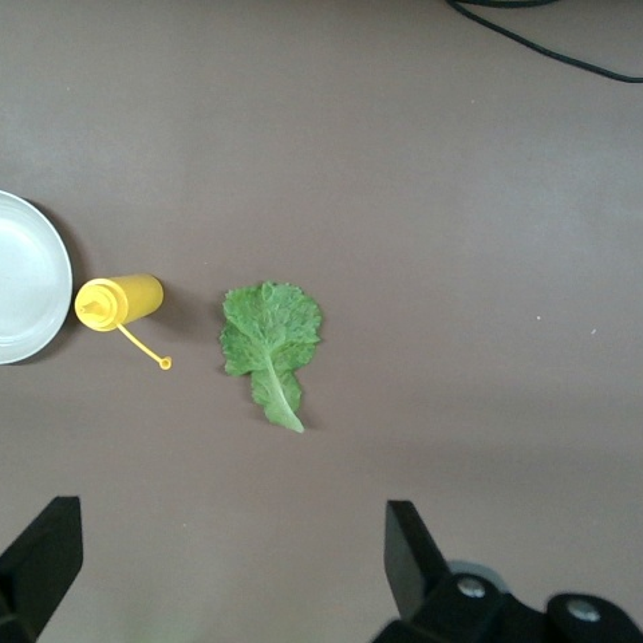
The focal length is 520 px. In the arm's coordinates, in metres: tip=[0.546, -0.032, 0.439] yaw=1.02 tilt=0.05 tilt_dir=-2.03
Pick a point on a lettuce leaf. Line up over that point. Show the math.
Lettuce leaf: pixel (271, 338)
Spot straight below the gripper: (277, 331)
Gap right in the picture ~ -0.007 m
Gap up in the picture ~ -0.007 m
Picture right, in the arm's axes = (cos(yaw), sin(yaw)) = (cos(1.02), sin(1.02)) = (0.523, 0.852)
Picture up, in the arm's axes = (-sin(yaw), cos(yaw)) = (-0.852, 0.523)
Move = gap right * picture right + gap up * picture up = -0.007 * (0.523, 0.852) + (-0.007) * (-0.852, 0.523) = (0.002, -0.010) m
Target = tip + move = (0.546, -0.032) + (0.002, -0.010) = (0.548, -0.042) m
Distance to move = sqrt(0.002**2 + (-0.010)**2) = 0.010 m
Lined up already (within 0.02 m)? 0.010 < 0.02, so yes
